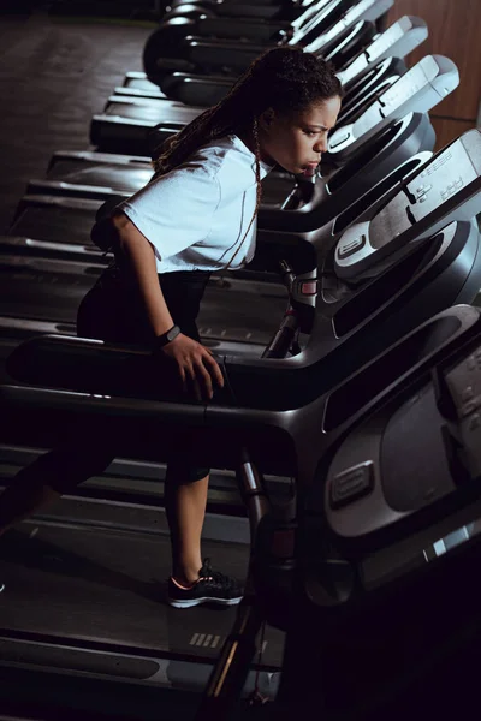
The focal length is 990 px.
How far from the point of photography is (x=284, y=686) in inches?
50.3

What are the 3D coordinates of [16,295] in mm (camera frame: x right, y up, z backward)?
(-757, 221, -3346)

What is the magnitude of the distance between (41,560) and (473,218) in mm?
1192

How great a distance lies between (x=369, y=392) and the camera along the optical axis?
1.88m

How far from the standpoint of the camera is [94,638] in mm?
1949

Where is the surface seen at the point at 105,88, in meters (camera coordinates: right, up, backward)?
(-0.94, 1.89, -6.87)

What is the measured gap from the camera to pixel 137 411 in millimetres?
1886

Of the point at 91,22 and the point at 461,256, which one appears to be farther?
the point at 91,22

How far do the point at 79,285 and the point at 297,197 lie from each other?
816 mm

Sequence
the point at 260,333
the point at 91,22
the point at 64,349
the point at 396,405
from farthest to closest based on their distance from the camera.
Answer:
the point at 91,22 → the point at 260,333 → the point at 64,349 → the point at 396,405

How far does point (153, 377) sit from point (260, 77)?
0.59 meters

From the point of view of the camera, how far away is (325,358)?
2.07 meters

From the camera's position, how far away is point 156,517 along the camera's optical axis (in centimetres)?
237

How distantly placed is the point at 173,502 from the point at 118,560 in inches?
11.1

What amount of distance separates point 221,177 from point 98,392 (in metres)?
0.48

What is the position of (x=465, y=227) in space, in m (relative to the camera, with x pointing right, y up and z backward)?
(0.45, 0.26, -1.96)

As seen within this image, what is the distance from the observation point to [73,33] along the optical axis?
8.45m

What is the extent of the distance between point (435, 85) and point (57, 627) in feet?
6.74

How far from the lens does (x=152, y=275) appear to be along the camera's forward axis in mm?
1736

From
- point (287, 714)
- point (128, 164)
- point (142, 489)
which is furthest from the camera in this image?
point (128, 164)

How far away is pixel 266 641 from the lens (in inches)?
77.9

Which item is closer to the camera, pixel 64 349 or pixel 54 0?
pixel 64 349

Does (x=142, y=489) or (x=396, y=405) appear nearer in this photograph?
(x=396, y=405)
